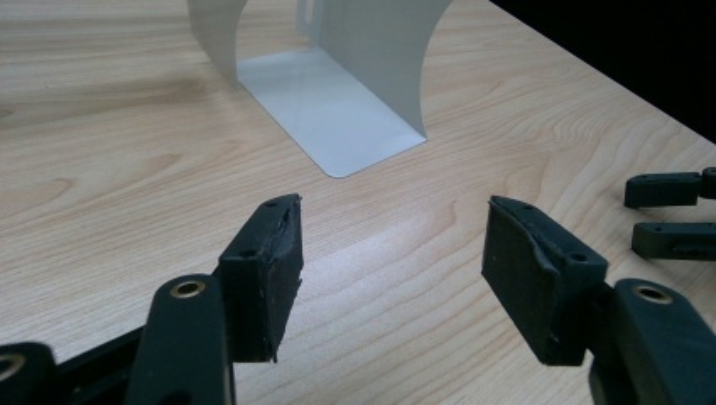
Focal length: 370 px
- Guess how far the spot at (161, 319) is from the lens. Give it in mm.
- 60 millimetres.
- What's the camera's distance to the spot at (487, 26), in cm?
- 44.0 centimetres.
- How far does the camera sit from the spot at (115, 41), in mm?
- 260 millimetres.
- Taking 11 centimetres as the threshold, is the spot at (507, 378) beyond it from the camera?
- Yes.
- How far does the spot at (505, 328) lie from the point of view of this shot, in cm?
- 18.0 centimetres.
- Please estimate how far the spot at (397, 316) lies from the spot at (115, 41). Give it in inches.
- 10.7 inches.
